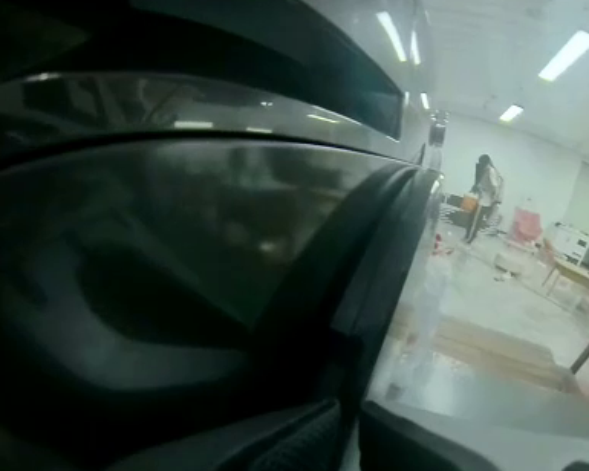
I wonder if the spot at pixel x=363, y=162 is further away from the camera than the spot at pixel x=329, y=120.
Yes.
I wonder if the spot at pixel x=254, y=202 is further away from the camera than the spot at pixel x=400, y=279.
No.
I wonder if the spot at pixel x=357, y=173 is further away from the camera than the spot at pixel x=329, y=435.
Yes.
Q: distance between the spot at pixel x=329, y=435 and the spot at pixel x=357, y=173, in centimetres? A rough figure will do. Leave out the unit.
13
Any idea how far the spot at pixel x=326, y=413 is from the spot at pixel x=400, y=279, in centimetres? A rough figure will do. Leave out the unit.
8
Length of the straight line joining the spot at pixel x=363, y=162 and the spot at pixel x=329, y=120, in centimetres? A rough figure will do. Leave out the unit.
4
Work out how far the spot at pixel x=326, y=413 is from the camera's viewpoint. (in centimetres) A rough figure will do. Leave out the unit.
8
